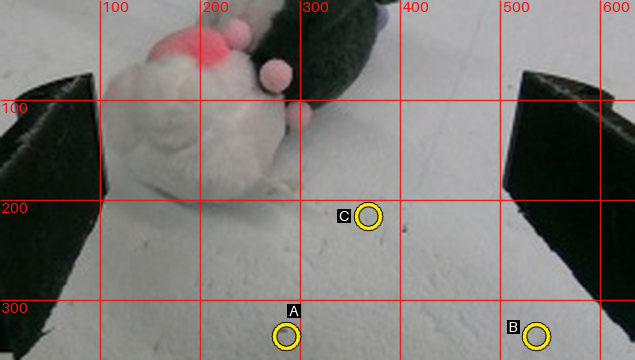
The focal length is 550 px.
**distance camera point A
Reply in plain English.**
In this image, the depth of point A is roughly 16cm.

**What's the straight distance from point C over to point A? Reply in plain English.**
distance from point C to point A is roughly 5cm

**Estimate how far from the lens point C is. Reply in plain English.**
Judging by eye, point C is 19cm from the camera.

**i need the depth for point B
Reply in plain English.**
From where the picture was taken, point B is about 18cm away.

